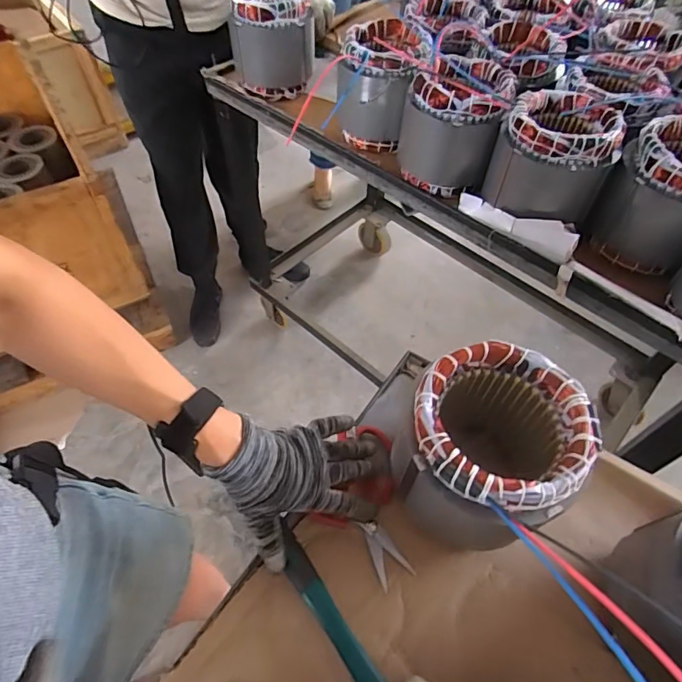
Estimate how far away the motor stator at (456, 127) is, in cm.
72.6
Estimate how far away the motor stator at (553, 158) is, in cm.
65.6
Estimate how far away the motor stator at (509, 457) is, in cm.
42.7
